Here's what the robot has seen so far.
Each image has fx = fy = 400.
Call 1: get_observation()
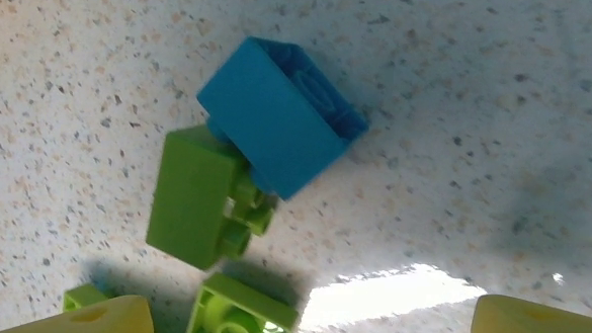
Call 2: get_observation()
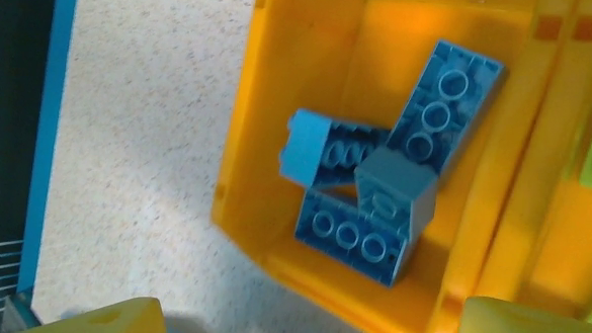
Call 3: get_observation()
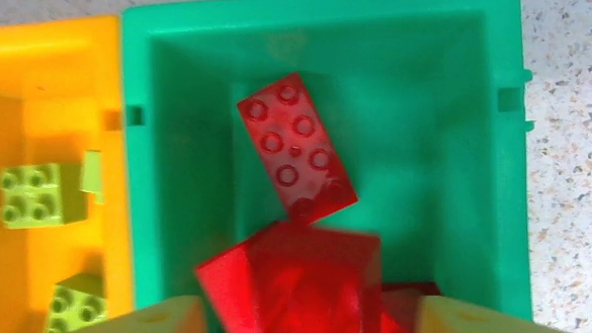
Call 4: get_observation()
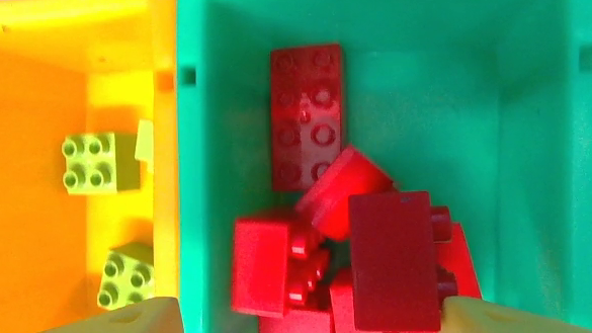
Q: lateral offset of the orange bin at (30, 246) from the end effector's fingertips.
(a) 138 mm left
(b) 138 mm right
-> a
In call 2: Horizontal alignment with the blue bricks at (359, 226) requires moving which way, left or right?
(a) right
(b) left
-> a
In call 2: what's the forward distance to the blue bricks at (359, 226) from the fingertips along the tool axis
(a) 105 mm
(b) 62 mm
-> a
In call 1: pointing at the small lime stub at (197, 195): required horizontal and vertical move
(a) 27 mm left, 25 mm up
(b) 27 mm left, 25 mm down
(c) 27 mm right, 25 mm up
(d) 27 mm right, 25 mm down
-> a
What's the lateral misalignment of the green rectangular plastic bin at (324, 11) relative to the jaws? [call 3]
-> 4 mm right
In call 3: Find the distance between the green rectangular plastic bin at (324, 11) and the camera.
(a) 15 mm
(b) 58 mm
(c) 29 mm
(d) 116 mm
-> d
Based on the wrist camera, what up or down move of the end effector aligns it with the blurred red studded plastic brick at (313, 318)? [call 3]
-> 14 mm down
